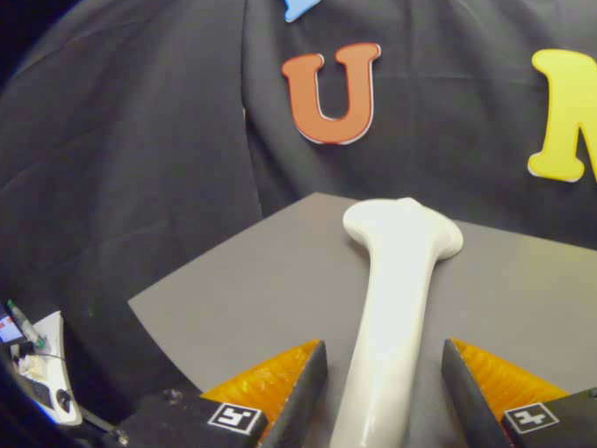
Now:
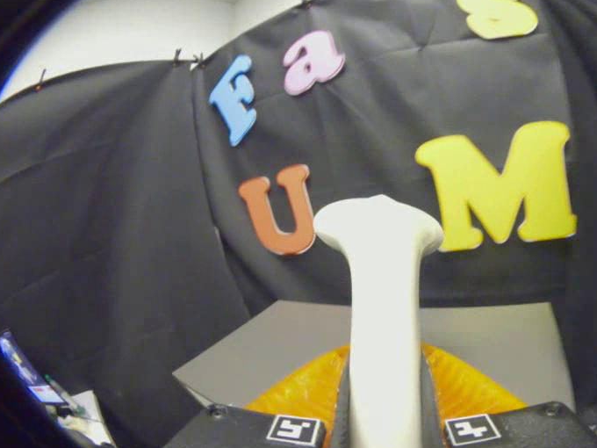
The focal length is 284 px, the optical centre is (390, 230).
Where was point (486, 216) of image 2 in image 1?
[596, 150]
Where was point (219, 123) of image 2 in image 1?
[275, 2]
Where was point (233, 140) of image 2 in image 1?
[289, 17]
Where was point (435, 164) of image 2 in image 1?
[554, 74]
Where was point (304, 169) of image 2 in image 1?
[375, 48]
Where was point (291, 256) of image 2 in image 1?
[332, 147]
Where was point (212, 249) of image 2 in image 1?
[234, 132]
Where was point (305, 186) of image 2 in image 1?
[371, 67]
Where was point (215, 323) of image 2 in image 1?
[216, 229]
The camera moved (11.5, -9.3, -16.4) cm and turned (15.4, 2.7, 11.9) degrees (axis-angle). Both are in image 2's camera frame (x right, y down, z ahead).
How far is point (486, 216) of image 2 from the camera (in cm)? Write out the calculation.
Same point in image 1: (596, 150)
Lens distortion: too large to triangulate
Estimated depth ~ 64.6 cm
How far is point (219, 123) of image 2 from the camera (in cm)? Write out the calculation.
Same point in image 1: (275, 2)
Lens distortion: too large to triangulate
Estimated depth ~ 81.1 cm
